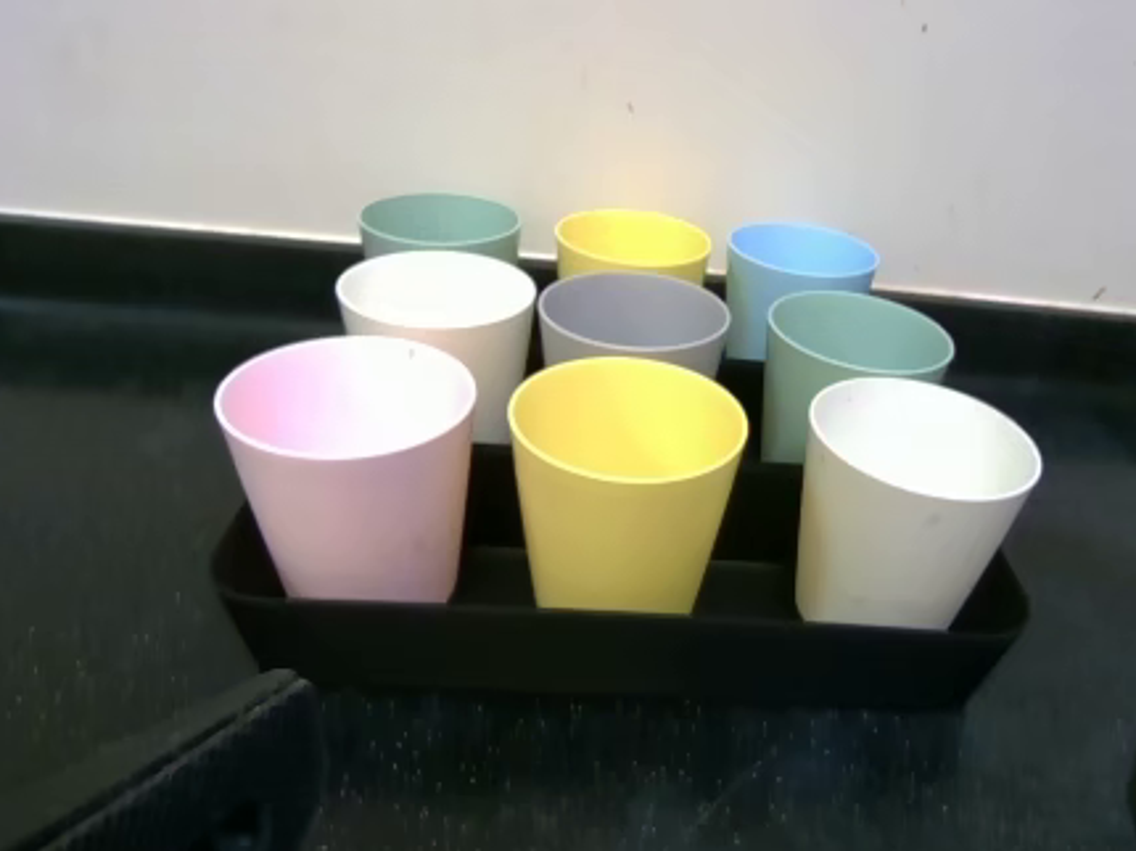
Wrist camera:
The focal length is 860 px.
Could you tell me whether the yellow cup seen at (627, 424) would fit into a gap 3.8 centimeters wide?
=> no
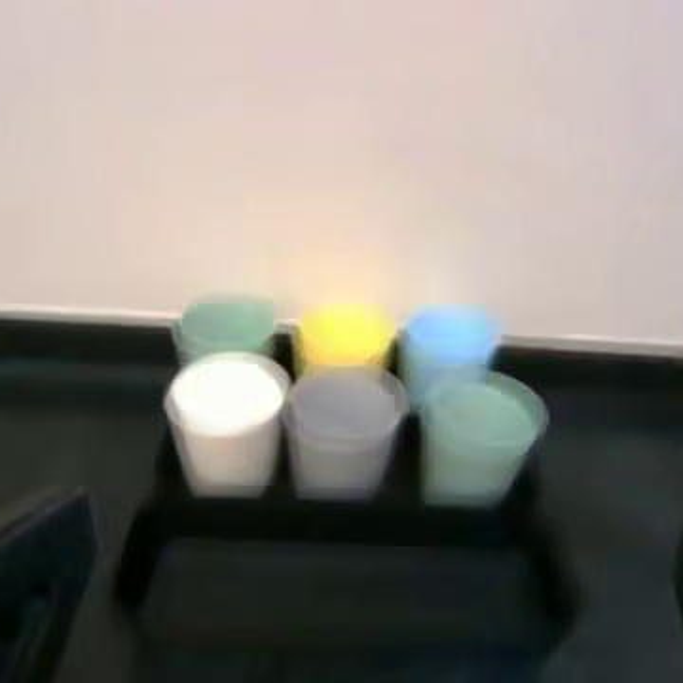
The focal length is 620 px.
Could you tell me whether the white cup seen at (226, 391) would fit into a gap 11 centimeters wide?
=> yes
